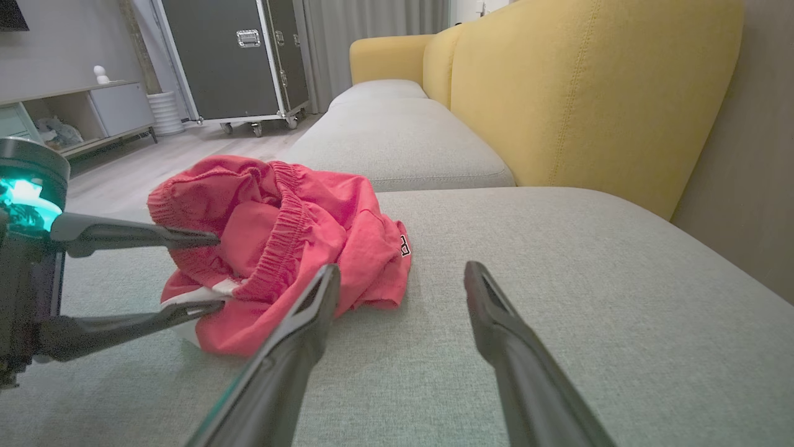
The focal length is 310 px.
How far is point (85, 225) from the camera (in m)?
0.157
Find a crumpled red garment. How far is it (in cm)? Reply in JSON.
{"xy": [279, 229], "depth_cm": 20.7}
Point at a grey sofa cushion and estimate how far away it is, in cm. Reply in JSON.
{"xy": [559, 279], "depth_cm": 26.4}
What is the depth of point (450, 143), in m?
0.743
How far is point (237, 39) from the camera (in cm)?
214.6
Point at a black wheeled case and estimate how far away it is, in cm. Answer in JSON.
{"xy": [236, 56], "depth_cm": 220.2}
